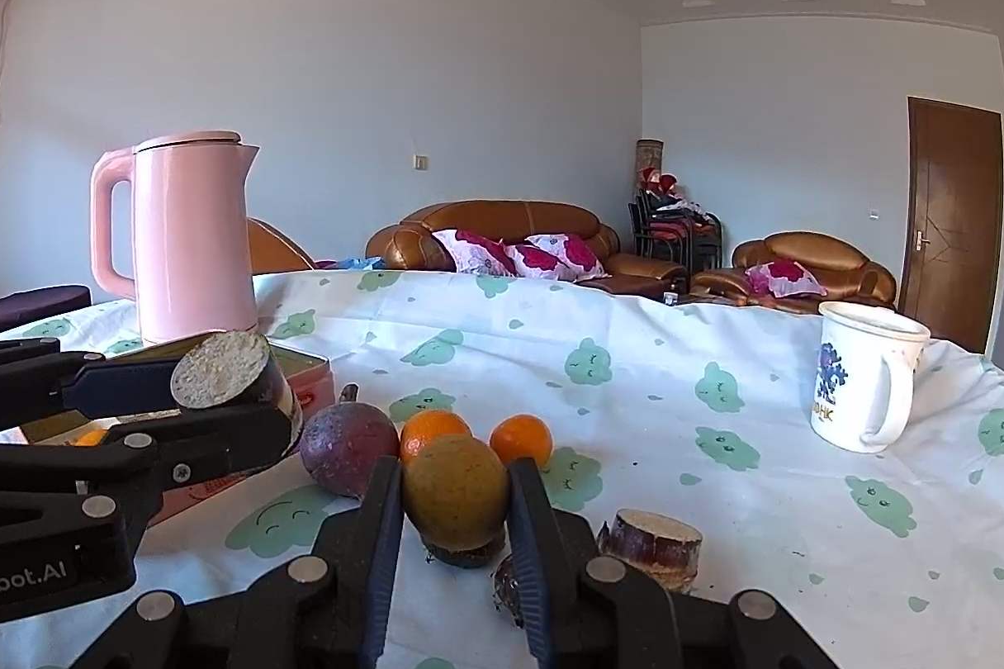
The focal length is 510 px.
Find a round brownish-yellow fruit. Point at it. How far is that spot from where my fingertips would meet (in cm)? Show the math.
Where the fingertips would meet: at (454, 480), depth ≈ 12.9 cm
Round brownish-yellow fruit: at (455, 481), depth ≈ 10.8 cm
Ahead = object depth − fingertip depth = 10.8 − 12.9 = -2.1 cm
Right of the fingertips ≈ 0.0 cm
Down from the fingertips ≈ -0.6 cm
Straight-line distance = √(ahead² + right² + down²) = √((-2.1)² + 0.0² + (-0.6)²) = 2.2 cm
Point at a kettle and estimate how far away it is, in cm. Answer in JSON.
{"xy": [189, 284], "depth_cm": 46.2}
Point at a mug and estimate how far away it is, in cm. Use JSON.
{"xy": [868, 343], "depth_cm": 25.9}
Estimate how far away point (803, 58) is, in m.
2.93
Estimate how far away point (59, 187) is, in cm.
180.4
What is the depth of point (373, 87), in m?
2.72
